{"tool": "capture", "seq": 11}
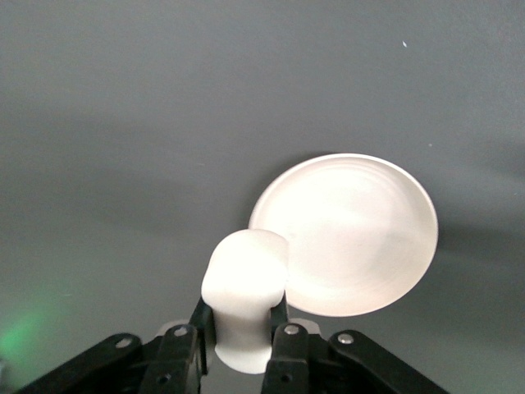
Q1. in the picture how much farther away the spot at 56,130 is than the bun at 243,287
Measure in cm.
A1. approx. 21.1 cm

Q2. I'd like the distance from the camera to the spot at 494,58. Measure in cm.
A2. approx. 28.5 cm

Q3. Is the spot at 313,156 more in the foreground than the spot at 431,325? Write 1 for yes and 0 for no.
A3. 1

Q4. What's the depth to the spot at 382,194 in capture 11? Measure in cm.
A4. approx. 33.7 cm

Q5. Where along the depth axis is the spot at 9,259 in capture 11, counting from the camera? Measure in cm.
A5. approx. 42.2 cm

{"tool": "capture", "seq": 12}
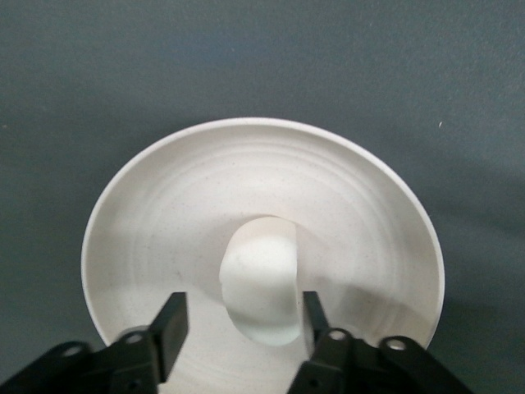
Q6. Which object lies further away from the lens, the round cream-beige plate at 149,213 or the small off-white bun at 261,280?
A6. the round cream-beige plate

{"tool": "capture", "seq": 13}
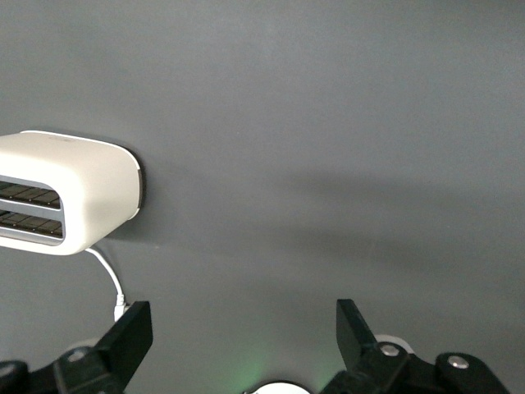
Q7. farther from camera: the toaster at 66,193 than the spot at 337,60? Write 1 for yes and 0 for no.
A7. 0

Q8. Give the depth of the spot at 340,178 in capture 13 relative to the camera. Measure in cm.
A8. approx. 50.4 cm

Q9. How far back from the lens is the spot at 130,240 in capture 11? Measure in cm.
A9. approx. 39.4 cm

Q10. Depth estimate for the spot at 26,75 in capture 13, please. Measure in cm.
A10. approx. 50.6 cm

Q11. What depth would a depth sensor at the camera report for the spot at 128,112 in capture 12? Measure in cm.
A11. approx. 17.5 cm

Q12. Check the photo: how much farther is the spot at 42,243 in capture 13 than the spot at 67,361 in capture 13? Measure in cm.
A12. approx. 31.7 cm

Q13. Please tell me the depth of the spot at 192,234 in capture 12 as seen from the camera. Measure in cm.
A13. approx. 18.9 cm

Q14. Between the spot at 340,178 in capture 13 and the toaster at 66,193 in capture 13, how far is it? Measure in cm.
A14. approx. 38.1 cm

